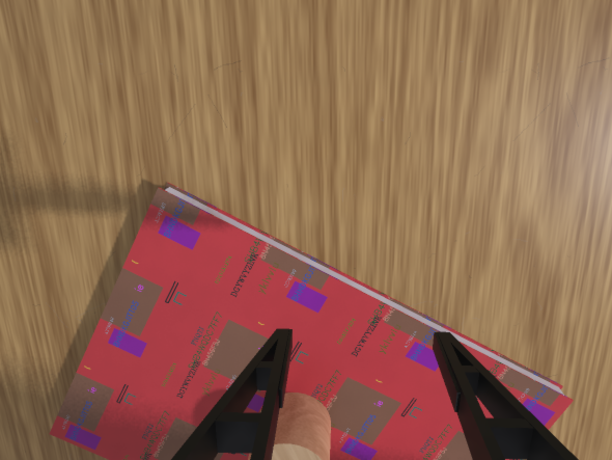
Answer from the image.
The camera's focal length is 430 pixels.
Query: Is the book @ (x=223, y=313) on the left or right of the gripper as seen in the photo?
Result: Going by the photo, left.
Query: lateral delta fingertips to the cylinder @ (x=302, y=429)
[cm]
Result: Something like 2.5 cm left.
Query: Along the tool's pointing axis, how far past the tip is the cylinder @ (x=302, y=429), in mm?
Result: 59 mm or so.
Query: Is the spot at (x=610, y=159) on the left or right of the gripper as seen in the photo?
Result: For the spot at (x=610, y=159), it's right.
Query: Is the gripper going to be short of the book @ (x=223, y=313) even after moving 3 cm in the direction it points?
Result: Yes.
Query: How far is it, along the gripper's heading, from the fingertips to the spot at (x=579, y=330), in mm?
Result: 95 mm along the approach axis.
